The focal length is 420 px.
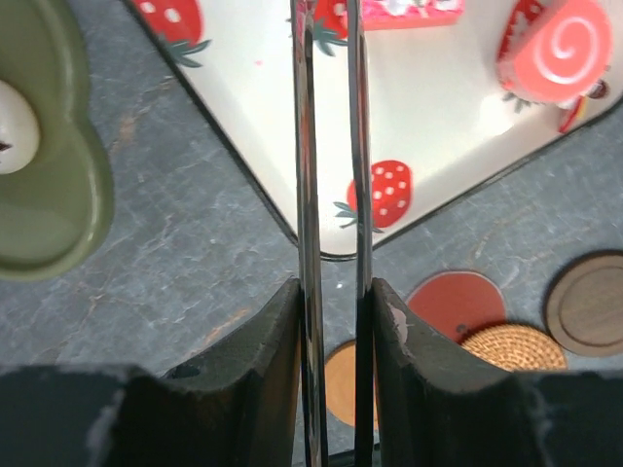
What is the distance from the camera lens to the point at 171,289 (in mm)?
359

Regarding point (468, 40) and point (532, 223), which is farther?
point (532, 223)

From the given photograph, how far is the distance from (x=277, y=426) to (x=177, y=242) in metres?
0.28

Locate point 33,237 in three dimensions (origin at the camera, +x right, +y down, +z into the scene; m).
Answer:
(-0.223, 0.004, 0.353)

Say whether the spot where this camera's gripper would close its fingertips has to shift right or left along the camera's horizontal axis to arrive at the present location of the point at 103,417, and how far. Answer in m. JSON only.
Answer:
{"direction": "left", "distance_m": 0.024}

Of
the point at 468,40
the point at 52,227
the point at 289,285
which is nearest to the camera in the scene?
the point at 289,285

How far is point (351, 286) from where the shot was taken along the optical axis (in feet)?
1.11

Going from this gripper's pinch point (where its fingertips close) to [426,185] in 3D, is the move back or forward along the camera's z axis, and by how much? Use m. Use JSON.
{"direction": "forward", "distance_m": 0.150}

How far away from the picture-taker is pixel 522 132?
279mm

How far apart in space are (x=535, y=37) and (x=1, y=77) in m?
0.36

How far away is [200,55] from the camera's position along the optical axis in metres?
0.29

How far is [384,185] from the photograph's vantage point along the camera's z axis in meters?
0.30

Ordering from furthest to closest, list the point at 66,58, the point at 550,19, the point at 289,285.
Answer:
the point at 66,58 → the point at 550,19 → the point at 289,285

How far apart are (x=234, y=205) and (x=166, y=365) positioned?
165 millimetres

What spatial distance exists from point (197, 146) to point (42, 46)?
12.0 cm

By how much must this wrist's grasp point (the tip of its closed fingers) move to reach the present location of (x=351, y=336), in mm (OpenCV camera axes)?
(25, 67, 202)

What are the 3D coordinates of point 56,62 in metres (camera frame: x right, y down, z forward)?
(-0.175, -0.118, 0.301)

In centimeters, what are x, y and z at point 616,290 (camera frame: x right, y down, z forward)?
(23.3, 4.3, 30.3)

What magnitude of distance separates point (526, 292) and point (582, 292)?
0.134 ft

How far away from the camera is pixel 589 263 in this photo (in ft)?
0.98

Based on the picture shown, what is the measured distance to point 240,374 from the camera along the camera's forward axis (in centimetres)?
7.0

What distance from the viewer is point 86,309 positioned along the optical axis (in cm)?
37.6

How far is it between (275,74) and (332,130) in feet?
0.18

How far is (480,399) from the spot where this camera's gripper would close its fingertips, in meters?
0.11

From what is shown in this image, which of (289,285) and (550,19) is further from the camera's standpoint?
(550,19)

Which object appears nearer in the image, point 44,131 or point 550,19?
point 550,19

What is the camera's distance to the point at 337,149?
0.989ft
